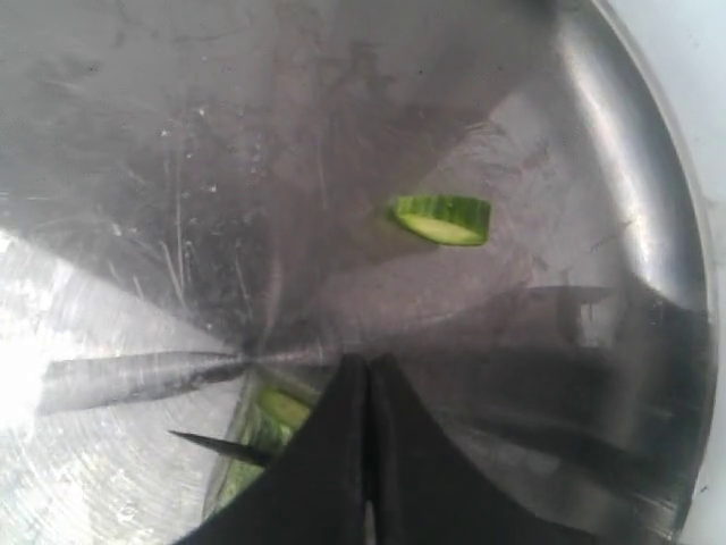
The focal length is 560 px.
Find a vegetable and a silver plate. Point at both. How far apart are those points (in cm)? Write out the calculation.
Vegetable: at (452, 220), depth: about 13.3 cm
Silver plate: at (205, 156), depth: about 13.5 cm
Difference in the image plane: about 6.1 cm
Depth difference = 13.5 - 13.3 = 0.2 cm
Distance = sqrt(difference in the image plane^2 + depth difference^2) = sqrt(6.1^2 + 0.2^2) = 6.1 cm
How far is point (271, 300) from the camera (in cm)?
14.1
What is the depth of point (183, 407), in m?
0.136
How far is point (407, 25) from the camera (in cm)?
14.6
